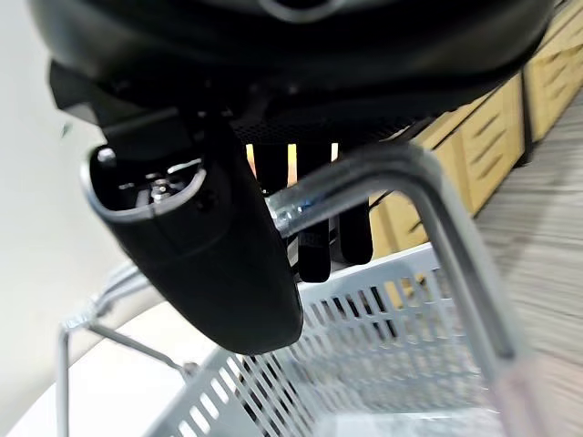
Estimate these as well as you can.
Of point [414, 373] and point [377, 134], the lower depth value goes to point [377, 134].
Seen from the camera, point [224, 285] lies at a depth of 0.06 m.
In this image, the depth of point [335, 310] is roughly 0.30 m.
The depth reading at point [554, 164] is 1.29 m.
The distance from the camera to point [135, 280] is 0.17 m.
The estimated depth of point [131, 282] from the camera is 0.17 m.
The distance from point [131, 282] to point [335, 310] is 0.20 m.
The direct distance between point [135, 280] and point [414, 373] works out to 0.28 m.
